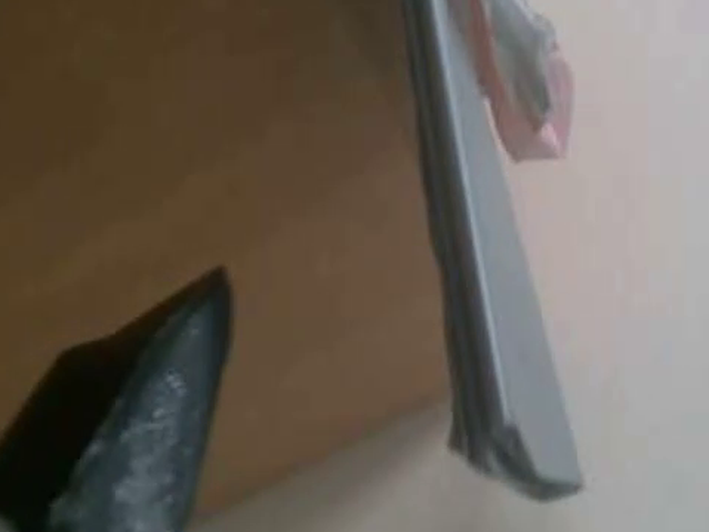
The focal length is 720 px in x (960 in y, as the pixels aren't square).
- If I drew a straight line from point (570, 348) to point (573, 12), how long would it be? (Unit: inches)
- 5.4 inches
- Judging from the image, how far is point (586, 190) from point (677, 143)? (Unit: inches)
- 1.9 inches
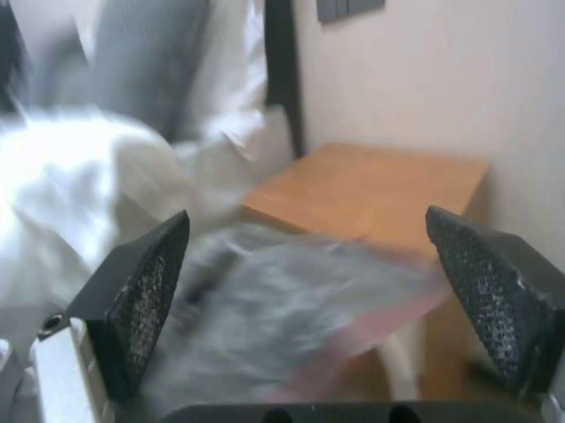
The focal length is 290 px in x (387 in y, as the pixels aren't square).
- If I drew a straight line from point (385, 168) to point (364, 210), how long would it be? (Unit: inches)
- 6.2 inches
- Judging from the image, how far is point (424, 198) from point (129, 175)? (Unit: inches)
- 18.8 inches
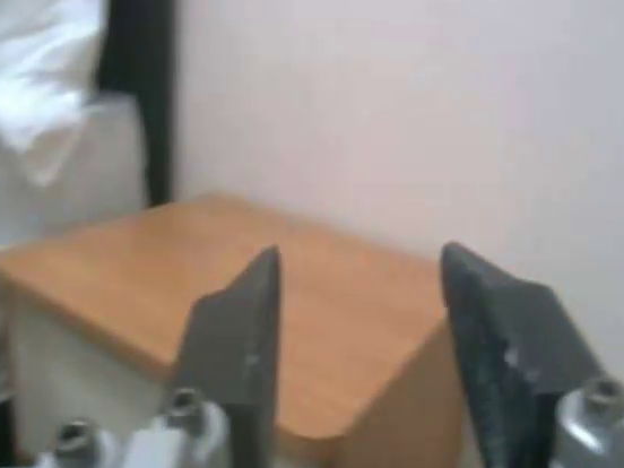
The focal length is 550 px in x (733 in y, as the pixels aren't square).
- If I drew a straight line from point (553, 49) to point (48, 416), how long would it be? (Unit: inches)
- 22.3 inches
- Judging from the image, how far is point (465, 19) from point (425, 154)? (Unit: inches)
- 4.5 inches
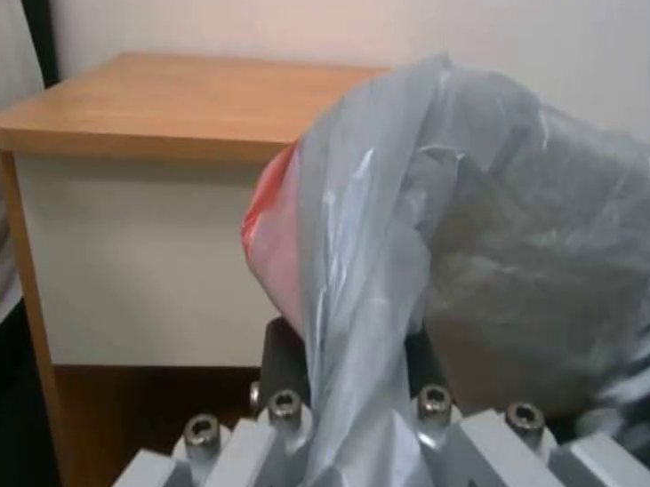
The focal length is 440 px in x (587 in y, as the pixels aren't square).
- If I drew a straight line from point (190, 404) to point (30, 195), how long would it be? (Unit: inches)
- 15.5 inches
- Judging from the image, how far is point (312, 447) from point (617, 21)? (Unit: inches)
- 30.0 inches
